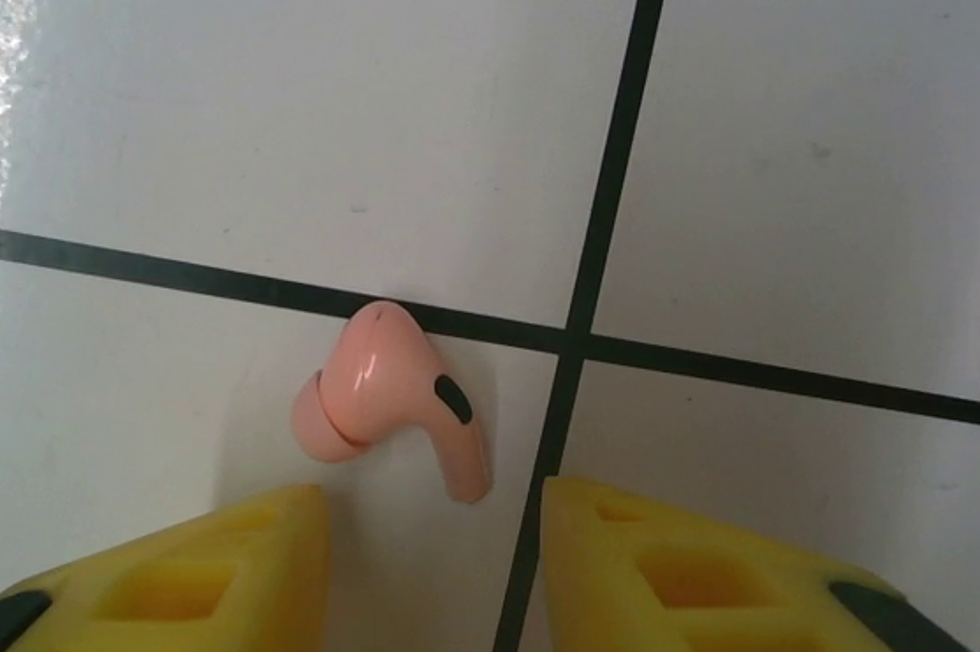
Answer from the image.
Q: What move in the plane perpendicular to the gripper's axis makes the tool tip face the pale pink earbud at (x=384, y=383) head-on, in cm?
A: left 0.6 centimetres, then up 1.8 centimetres
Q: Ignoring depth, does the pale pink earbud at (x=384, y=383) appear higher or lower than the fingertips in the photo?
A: higher
